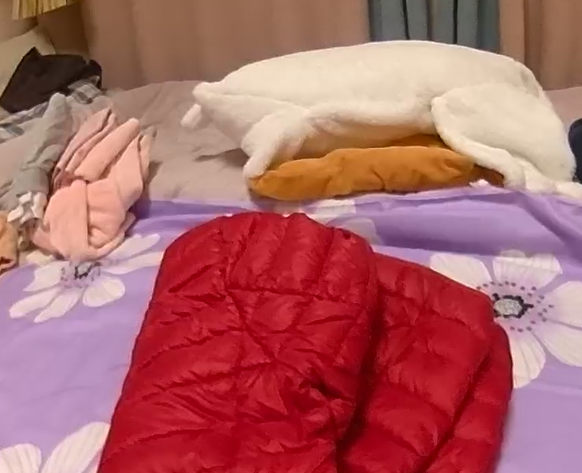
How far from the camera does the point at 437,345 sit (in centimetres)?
31.9

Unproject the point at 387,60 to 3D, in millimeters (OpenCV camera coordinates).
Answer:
(130, -263, 667)

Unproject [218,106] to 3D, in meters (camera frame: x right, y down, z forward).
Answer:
(-0.109, -0.199, 0.708)

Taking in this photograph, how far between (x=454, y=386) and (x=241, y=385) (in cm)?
13.8

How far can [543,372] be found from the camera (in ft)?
1.275

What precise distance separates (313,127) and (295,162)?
5.5cm

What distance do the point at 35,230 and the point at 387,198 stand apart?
0.596m

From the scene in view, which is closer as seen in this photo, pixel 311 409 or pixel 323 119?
pixel 311 409

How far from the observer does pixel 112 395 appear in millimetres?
450

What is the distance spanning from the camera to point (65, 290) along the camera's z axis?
668 millimetres

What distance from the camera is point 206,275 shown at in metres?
0.344

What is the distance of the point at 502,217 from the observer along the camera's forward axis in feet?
1.844

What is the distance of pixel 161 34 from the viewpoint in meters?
1.520

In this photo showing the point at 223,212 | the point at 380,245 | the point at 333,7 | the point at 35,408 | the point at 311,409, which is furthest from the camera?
the point at 333,7

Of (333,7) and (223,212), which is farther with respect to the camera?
(333,7)

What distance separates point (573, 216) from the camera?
0.521 m

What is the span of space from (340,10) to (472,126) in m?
0.869

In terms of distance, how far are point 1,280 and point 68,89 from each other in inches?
33.47

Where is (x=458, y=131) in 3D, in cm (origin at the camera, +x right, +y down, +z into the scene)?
(21.7, -15.0, 61.6)

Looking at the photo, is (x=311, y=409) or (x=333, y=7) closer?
(x=311, y=409)

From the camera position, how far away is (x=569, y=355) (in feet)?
1.320

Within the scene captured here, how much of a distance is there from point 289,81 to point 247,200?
188 mm

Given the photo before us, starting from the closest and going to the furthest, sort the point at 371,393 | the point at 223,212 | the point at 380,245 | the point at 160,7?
the point at 371,393
the point at 380,245
the point at 223,212
the point at 160,7
